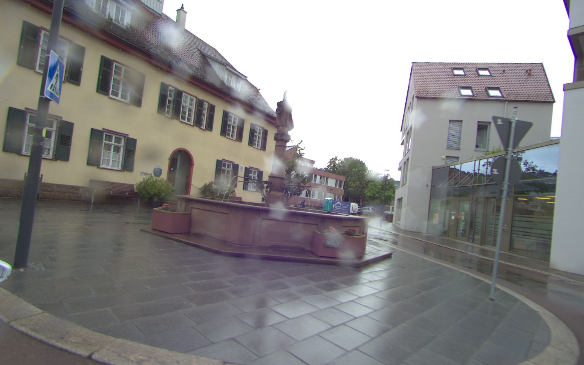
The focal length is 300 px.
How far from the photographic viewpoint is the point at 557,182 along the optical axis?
479 inches

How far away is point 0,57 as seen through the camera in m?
10.4

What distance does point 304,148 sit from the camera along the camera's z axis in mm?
42177

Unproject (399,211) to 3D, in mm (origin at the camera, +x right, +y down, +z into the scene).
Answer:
(11568, 2210, 32618)

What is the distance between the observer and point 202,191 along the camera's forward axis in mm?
18023

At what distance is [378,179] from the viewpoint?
61.9 m

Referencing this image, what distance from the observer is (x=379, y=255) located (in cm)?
834

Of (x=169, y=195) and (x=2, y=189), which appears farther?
(x=169, y=195)

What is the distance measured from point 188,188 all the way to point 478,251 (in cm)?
1610

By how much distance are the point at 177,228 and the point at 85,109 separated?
876 centimetres

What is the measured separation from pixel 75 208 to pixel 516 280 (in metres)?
16.0

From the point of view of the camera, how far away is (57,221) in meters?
12.0

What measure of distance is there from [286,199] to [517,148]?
21.9 feet

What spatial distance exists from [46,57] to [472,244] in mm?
20509

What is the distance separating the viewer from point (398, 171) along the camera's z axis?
35463 millimetres

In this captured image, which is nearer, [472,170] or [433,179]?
[472,170]

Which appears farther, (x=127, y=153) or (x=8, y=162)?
(x=127, y=153)

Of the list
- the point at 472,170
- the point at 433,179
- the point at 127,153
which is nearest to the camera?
the point at 127,153

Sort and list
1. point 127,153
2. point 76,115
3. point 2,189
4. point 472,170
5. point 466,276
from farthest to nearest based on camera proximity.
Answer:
point 472,170
point 127,153
point 76,115
point 2,189
point 466,276

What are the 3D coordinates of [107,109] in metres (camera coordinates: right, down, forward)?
(-8.27, -3.48, 13.35)

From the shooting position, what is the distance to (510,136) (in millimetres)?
6035

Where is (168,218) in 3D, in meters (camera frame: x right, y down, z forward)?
(-3.15, 0.67, 7.57)

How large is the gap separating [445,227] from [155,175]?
19.6m
